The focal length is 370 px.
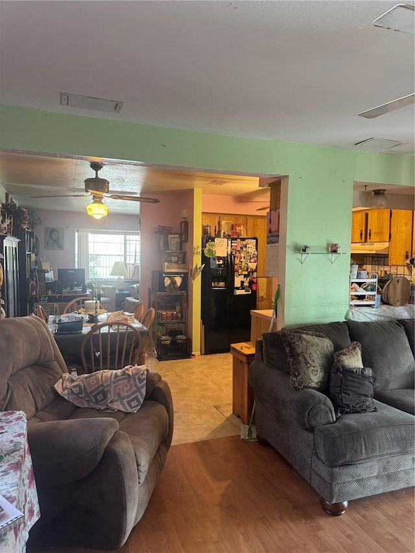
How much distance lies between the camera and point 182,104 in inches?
88.6

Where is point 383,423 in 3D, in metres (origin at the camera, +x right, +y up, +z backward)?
(1.02, -0.86, -2.13)

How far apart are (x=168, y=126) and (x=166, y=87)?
0.62 m

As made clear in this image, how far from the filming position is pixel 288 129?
2703mm

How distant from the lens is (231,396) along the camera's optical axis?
3732 mm

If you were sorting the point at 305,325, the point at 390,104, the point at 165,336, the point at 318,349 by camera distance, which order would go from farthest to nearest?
the point at 165,336 > the point at 305,325 > the point at 318,349 > the point at 390,104

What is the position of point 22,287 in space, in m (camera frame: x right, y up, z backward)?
(-2.79, -0.17, -5.52)

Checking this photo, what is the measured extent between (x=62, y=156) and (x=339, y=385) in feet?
7.82

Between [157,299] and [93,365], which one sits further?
[157,299]

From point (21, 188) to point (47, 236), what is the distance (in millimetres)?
2812

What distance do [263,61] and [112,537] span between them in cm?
230

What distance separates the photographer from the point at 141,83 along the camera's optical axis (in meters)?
1.97

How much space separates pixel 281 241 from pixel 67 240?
6.28 metres

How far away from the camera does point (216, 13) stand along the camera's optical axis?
1.37 m

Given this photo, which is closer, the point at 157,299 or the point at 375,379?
the point at 375,379

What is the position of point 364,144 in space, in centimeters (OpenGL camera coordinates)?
(130, 109, -304)

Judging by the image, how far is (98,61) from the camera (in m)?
1.74

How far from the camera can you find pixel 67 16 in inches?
54.9

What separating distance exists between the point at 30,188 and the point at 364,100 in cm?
472

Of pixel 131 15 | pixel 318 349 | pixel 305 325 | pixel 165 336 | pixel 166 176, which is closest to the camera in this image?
pixel 131 15

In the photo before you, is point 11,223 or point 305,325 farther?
point 11,223

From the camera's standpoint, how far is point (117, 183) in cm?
487

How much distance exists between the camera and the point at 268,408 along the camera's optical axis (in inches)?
103
